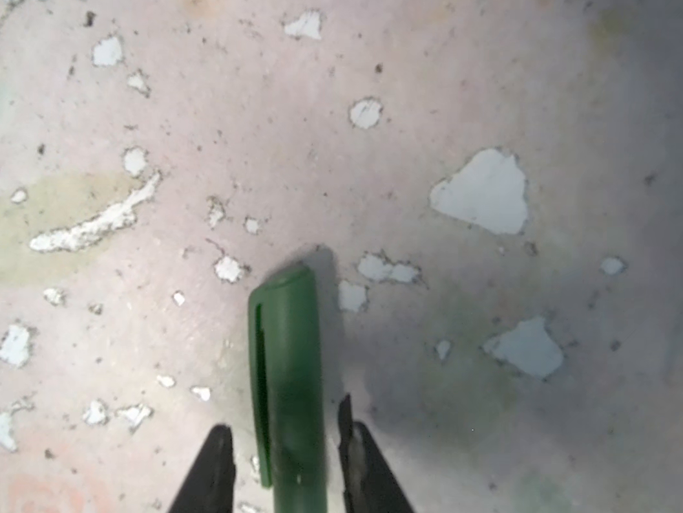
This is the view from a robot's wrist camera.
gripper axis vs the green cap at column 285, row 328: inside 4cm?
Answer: yes
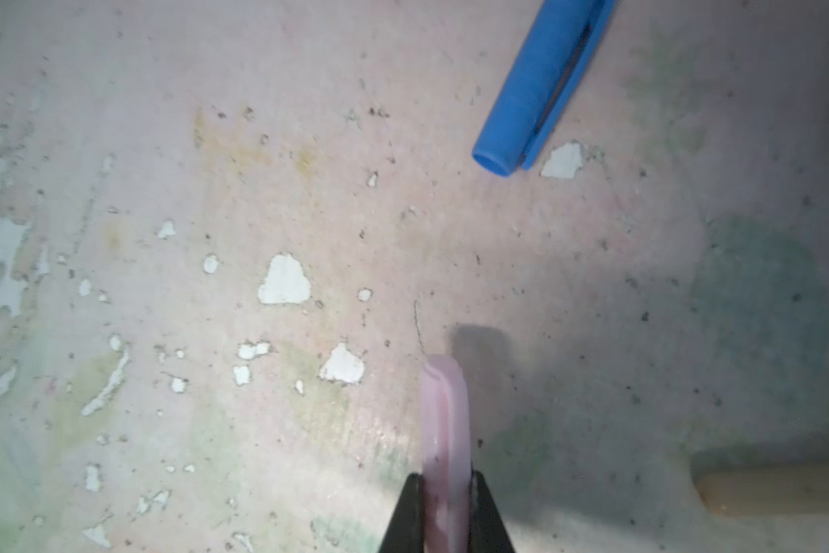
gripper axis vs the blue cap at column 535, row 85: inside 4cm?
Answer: no
